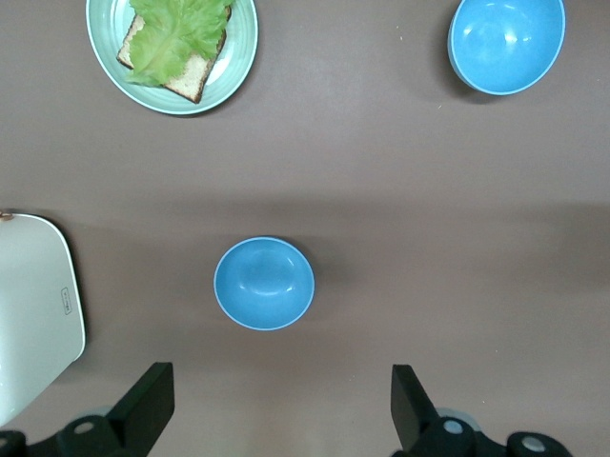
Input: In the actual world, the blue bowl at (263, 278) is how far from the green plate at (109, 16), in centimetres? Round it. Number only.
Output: 38
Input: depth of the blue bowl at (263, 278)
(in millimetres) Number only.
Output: 533
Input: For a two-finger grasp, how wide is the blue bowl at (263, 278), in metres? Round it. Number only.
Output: 0.13
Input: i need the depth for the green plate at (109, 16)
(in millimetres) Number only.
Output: 436
